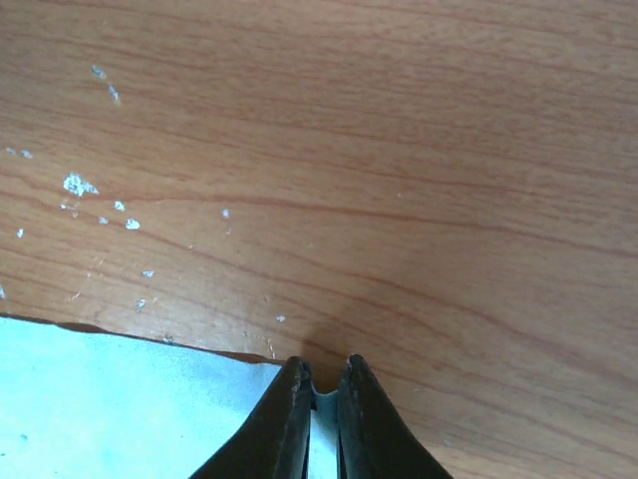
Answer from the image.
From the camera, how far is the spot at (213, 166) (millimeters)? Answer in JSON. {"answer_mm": 92}
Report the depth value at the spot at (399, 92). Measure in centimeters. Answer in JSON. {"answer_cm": 8.5}
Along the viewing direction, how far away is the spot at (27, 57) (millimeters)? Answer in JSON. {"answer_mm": 92}
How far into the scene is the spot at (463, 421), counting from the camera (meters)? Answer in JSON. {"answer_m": 0.095}
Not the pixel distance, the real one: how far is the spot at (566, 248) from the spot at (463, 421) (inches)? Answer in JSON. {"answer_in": 1.9}
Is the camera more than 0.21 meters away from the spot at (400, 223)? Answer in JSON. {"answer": false}
